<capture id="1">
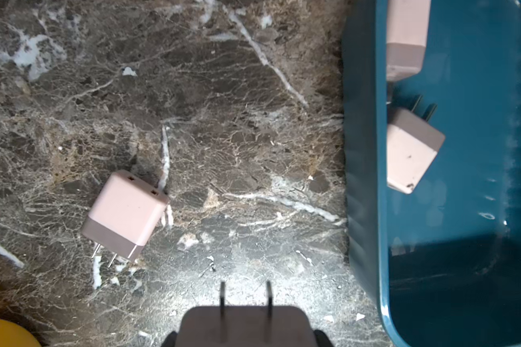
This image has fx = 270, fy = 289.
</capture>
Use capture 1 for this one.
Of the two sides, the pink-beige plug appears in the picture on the left.
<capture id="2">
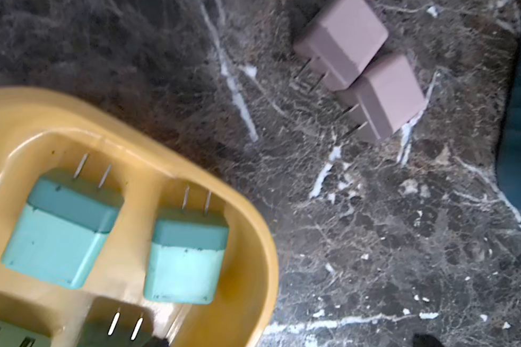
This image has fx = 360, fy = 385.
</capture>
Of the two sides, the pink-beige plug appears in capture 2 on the right.
